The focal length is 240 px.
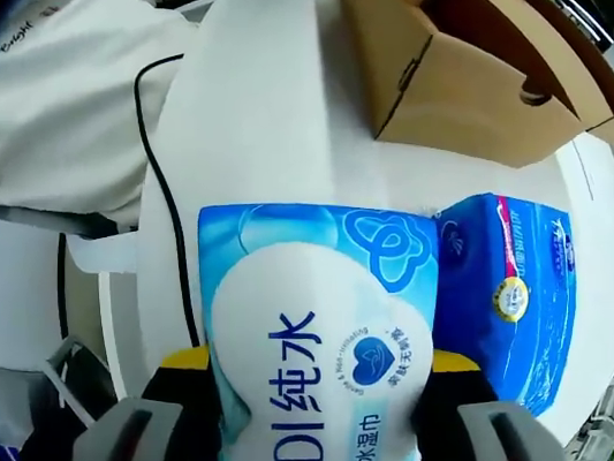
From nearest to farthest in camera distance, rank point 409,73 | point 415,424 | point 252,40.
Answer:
point 415,424, point 409,73, point 252,40

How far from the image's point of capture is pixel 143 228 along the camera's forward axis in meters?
0.131

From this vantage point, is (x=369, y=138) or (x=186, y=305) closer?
(x=186, y=305)

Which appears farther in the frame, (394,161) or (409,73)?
(394,161)

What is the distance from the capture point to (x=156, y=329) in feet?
0.387

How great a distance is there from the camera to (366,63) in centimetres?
15.4

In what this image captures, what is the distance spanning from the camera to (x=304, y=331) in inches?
2.56

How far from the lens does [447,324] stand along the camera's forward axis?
97 mm

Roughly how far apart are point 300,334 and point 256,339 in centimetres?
1.3

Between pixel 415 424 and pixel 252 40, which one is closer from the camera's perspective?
pixel 415 424

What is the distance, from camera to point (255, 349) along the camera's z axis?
2.54 inches

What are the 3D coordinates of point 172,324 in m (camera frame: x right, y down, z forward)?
(-0.080, 0.055, 0.120)

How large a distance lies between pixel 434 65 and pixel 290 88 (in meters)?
0.110

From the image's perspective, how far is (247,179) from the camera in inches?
5.56

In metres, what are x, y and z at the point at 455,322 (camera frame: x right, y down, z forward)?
(0.070, 0.042, 0.092)

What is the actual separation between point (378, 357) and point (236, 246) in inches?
2.27

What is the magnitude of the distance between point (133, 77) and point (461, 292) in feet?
1.028

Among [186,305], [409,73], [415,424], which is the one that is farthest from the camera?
[186,305]

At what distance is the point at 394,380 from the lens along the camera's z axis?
63 mm

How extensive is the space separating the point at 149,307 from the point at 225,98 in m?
0.154

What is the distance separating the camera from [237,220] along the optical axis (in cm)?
8.0

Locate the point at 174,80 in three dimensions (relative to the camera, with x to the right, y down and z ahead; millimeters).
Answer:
(-117, -135, 161)

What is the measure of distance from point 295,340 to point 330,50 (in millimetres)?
225
